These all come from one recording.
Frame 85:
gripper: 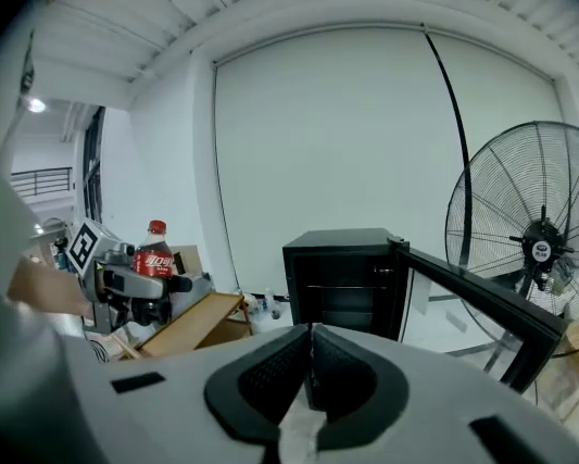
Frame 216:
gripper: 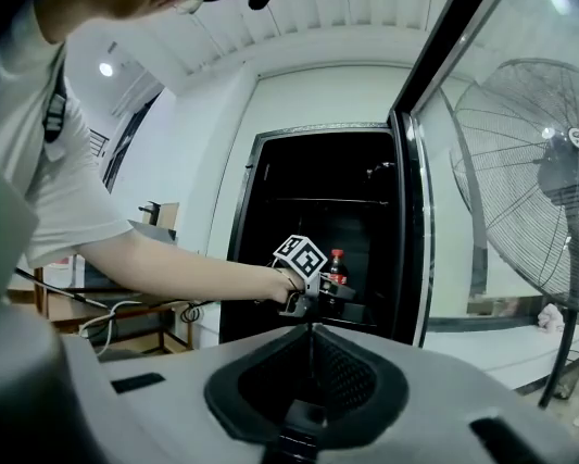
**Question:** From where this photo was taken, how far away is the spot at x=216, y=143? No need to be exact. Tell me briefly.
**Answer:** About 1.20 m from the camera.

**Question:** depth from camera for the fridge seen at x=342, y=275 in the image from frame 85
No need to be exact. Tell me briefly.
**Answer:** Somewhere near 0.58 m.

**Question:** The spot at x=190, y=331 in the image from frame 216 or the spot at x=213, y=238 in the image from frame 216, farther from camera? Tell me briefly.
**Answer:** the spot at x=213, y=238 in the image from frame 216

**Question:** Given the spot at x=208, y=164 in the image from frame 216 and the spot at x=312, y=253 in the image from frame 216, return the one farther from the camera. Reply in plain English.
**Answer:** The spot at x=208, y=164 in the image from frame 216, I'd say.

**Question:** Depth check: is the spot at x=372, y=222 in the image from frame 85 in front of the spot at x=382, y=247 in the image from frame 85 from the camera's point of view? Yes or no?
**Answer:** No.

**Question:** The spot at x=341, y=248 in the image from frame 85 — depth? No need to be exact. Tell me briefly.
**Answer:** Close to 0.49 m.

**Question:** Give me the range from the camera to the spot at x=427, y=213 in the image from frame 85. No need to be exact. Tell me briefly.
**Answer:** 0.84 m.

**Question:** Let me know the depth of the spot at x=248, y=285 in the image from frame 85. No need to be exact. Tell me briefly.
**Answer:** Looks like 1.35 m.

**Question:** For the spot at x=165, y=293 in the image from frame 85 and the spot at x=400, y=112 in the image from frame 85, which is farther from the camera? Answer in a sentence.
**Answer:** The spot at x=400, y=112 in the image from frame 85 lies farther out.

